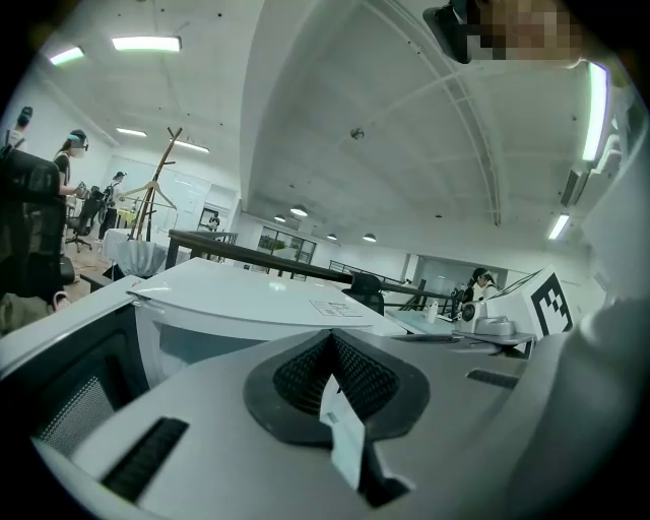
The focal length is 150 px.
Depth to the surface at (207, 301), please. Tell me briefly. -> The depth at the surface at (207, 301) is 0.5 feet.
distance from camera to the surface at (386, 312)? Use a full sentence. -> Along the camera's viewing axis, the surface at (386, 312) is 4.4 feet out.
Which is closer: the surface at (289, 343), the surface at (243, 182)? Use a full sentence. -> In this photo, of the surface at (289, 343) and the surface at (243, 182), the one closer to the camera is the surface at (289, 343).
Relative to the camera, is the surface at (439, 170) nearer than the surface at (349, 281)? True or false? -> false
